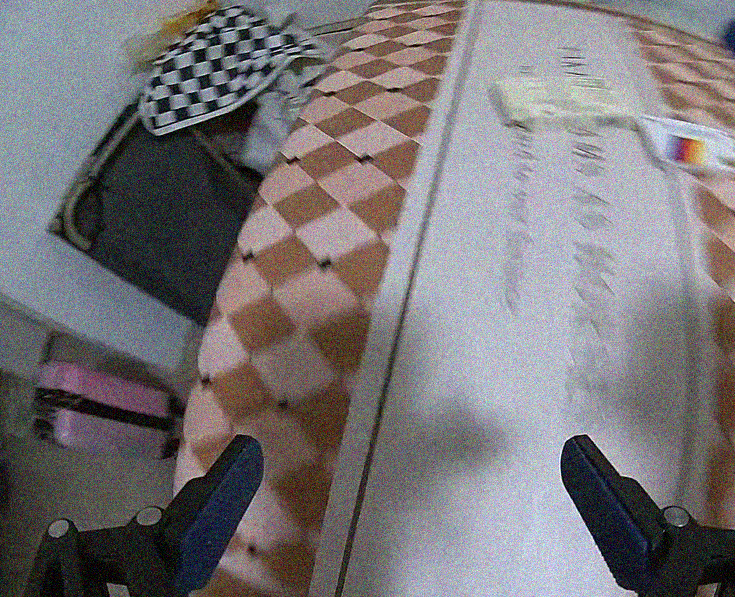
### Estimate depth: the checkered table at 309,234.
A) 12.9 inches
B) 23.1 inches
A) 12.9 inches

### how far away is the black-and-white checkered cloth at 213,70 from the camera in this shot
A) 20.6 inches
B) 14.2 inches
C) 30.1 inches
C) 30.1 inches

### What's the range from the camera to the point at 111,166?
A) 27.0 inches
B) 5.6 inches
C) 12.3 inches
A) 27.0 inches

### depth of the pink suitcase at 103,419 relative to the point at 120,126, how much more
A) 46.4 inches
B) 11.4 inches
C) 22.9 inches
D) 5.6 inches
D) 5.6 inches

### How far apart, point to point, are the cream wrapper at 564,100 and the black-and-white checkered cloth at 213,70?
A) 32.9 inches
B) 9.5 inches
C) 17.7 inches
A) 32.9 inches

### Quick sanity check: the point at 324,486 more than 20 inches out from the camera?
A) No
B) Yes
A) No

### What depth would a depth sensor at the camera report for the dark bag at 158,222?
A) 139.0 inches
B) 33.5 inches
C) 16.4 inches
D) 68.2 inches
B) 33.5 inches

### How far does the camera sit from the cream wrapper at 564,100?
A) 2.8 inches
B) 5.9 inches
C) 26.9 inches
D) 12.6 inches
D) 12.6 inches

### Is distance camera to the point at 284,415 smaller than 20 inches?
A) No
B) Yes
B) Yes

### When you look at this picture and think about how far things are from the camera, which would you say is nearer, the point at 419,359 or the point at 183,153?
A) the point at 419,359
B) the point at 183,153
A) the point at 419,359

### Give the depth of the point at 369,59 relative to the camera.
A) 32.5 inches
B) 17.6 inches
B) 17.6 inches

